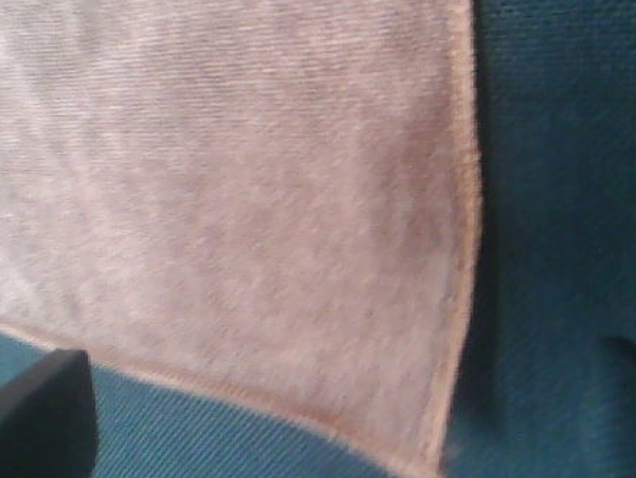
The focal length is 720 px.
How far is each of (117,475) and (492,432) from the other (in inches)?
5.97

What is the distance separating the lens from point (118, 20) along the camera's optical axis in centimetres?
19.8

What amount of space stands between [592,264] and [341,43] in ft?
0.236

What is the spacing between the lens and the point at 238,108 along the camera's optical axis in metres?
0.183

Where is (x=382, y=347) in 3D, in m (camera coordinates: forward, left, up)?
(0.174, -0.015, -0.026)

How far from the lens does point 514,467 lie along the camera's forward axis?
0.167 meters

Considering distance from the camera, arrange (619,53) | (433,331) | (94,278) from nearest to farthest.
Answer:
(619,53)
(433,331)
(94,278)

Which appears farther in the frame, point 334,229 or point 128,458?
point 128,458

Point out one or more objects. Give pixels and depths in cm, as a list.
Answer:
- towel (192, 134): 19.4 cm

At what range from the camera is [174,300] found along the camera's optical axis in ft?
0.712

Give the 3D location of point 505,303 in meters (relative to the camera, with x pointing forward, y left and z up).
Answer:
(0.154, -0.040, -0.014)

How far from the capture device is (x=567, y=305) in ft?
0.483

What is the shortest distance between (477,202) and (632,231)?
0.101 feet

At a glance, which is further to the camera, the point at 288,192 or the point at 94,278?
the point at 94,278

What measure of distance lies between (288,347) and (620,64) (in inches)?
4.32

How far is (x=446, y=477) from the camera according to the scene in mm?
178

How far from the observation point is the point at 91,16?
20.3 cm

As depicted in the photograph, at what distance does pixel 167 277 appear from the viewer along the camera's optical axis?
0.216 metres
